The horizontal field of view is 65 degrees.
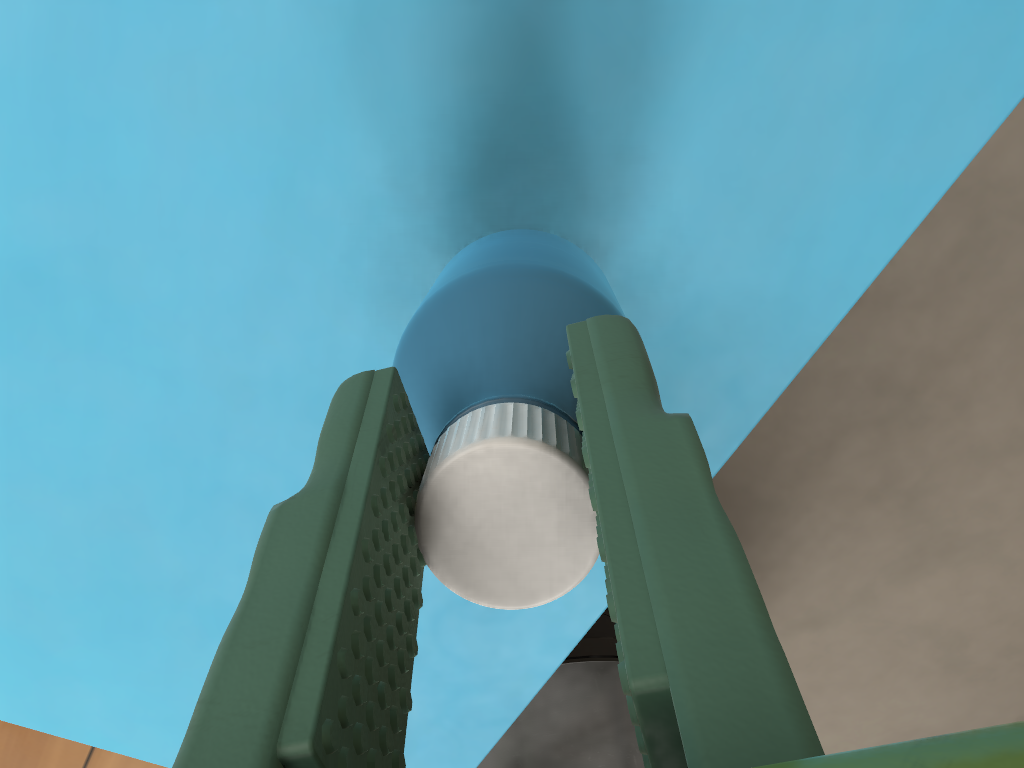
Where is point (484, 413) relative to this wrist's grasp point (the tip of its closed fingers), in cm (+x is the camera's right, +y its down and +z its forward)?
(-0.1, 0.9, -2.4)

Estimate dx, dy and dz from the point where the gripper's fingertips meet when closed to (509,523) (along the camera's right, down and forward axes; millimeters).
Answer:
(2, 24, -31)

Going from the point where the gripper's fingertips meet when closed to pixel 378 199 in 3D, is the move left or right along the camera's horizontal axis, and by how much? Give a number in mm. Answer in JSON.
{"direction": "left", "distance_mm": 39}

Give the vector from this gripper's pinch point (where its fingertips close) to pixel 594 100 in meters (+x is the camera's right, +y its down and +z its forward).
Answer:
(0.027, -0.079, 0.090)

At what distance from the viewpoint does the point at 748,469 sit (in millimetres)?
1193

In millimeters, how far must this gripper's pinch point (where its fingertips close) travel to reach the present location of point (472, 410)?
19

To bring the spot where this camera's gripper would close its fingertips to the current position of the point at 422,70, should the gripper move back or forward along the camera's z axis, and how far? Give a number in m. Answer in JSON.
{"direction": "forward", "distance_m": 0.085}

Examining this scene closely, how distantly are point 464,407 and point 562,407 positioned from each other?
0.057 feet

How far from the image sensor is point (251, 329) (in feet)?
0.890

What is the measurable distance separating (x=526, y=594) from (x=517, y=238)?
112 millimetres

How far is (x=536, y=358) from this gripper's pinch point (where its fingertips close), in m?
0.007

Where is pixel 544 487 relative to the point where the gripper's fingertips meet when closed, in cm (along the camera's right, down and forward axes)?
(0.7, 1.9, -3.3)

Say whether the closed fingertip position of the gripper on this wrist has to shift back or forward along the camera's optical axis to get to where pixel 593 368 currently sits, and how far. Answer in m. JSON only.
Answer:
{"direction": "back", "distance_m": 0.033}

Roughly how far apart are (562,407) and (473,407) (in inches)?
0.78

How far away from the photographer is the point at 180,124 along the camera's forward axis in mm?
237

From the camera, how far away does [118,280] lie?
262mm

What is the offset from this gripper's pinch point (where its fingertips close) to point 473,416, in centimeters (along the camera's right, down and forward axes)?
(-0.3, 0.9, -2.2)

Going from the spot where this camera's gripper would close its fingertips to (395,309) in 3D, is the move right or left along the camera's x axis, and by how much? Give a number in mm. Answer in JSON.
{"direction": "left", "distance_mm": 36}

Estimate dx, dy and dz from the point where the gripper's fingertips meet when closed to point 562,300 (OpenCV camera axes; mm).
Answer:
(13, -12, 13)

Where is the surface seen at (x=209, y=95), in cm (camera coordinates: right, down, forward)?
(-8.8, -8.4, 23.3)
